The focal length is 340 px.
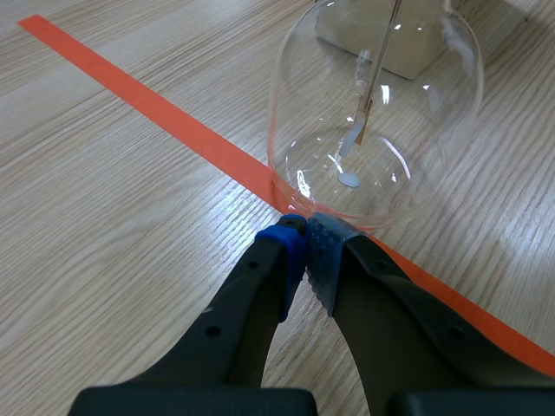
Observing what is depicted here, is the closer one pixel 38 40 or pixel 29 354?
pixel 29 354

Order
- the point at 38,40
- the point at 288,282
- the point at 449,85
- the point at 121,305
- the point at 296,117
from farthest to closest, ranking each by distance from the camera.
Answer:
the point at 38,40
the point at 449,85
the point at 296,117
the point at 121,305
the point at 288,282

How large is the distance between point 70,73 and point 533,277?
0.33 m

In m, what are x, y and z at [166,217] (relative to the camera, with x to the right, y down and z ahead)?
(-0.061, 0.001, 0.184)

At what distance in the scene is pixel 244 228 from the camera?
0.18m

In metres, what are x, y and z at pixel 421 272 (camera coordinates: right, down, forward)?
(0.071, 0.029, 0.171)

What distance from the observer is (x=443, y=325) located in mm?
81

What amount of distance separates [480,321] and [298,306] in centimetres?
8.5

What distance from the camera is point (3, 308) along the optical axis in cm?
15.6

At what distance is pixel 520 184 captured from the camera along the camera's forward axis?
0.20m

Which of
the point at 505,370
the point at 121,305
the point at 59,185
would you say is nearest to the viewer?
the point at 505,370

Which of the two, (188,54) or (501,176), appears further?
(188,54)

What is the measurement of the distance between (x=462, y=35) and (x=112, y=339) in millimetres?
333

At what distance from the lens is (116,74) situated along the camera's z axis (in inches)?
9.88

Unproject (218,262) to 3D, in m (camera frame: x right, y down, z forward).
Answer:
(-0.031, 0.024, 0.171)

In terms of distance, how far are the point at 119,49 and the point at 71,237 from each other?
171mm

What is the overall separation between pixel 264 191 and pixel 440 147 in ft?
0.39

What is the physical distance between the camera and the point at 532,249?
179 mm

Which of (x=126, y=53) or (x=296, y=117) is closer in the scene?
(x=296, y=117)

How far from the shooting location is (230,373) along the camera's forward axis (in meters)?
0.07

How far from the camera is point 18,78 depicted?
247 mm

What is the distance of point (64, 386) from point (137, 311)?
0.130 feet

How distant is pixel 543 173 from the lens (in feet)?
0.68
